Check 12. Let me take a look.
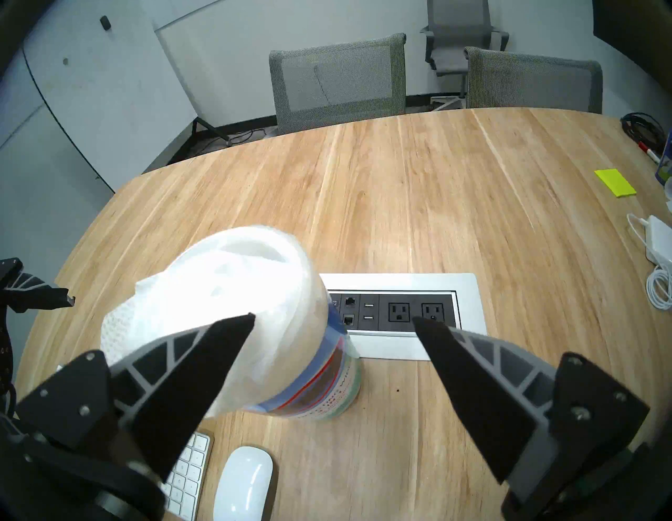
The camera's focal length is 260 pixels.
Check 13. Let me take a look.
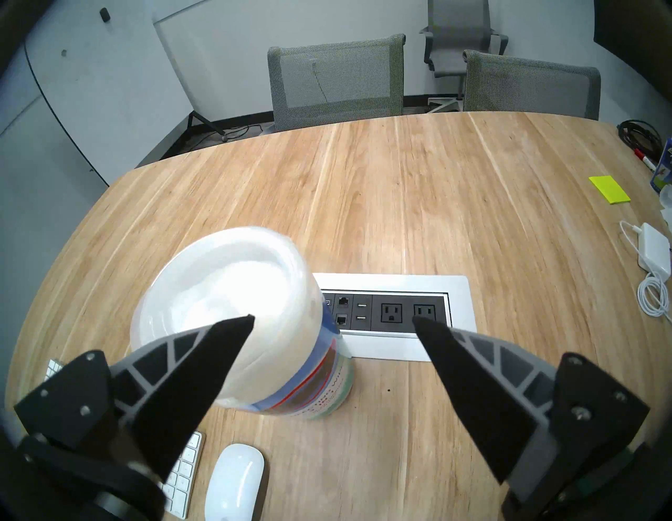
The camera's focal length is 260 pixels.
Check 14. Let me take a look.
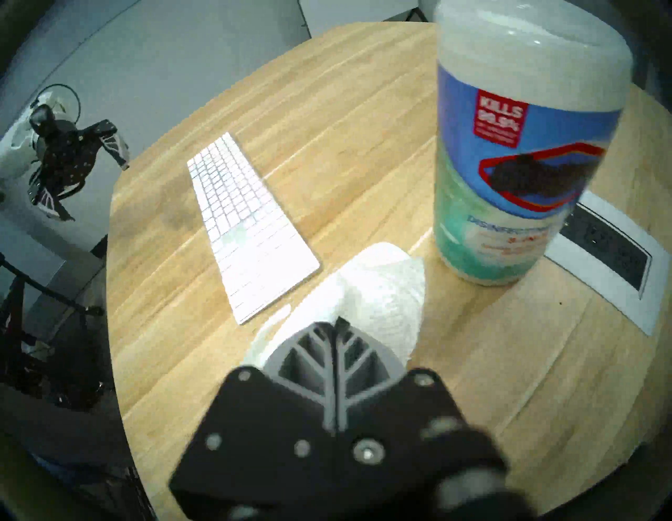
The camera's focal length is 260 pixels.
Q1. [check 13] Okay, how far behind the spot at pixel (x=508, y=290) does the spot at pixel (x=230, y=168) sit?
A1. About 31.7 cm

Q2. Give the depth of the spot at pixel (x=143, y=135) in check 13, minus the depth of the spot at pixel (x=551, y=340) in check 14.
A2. 160.5 cm

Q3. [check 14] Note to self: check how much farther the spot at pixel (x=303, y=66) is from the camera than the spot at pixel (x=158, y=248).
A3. About 23.0 cm

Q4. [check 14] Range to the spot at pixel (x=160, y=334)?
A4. About 30.9 cm

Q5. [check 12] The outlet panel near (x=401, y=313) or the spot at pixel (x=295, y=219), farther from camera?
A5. The spot at pixel (x=295, y=219)

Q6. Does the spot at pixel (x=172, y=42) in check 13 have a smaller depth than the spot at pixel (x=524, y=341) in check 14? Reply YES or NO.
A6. NO

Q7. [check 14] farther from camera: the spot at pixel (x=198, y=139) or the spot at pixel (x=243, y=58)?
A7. The spot at pixel (x=243, y=58)

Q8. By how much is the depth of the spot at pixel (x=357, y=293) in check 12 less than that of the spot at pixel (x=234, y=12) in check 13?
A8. 129.0 cm

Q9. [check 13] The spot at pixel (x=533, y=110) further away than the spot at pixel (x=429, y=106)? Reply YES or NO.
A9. NO

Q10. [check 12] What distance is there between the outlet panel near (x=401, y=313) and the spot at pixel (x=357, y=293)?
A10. About 6.5 cm

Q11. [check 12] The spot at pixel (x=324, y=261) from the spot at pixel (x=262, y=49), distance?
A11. About 232.9 cm

